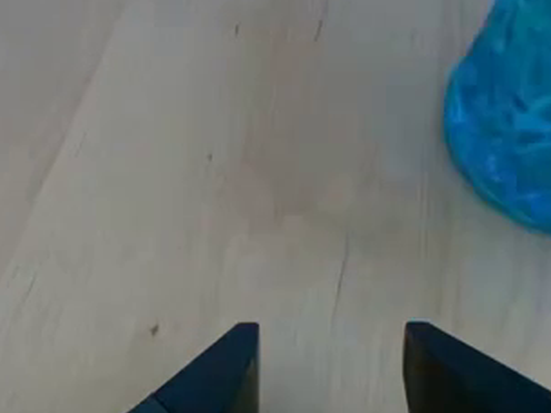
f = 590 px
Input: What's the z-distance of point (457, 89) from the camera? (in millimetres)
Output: 149 mm
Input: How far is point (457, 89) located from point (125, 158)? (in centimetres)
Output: 8.4 cm
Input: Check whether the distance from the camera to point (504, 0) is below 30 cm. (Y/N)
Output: Y
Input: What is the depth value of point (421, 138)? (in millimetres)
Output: 156 mm
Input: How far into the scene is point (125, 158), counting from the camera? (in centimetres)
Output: 14.5 cm
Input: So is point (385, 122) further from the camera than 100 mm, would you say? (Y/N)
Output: Y
